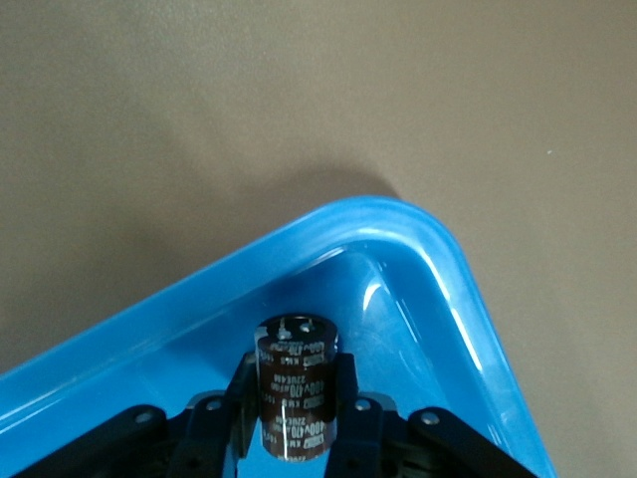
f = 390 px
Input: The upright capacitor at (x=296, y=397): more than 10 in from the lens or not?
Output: No.
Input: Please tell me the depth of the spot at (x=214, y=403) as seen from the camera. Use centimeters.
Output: Around 11.8 cm.
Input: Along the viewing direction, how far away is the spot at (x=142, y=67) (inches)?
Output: Around 5.1 in.
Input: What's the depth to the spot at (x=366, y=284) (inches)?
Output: Around 6.0 in.
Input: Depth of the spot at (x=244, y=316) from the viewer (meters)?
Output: Around 0.150 m.
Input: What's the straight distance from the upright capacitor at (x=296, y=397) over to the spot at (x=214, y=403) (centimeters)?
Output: Around 2.8 cm.
